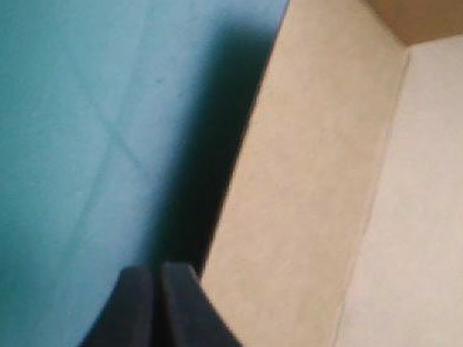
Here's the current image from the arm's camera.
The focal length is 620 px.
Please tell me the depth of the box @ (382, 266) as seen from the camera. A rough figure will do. 305 millimeters
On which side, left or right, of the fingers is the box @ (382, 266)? right
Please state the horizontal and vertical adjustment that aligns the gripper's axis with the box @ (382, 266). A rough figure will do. right: 114 millimeters and down: 90 millimeters
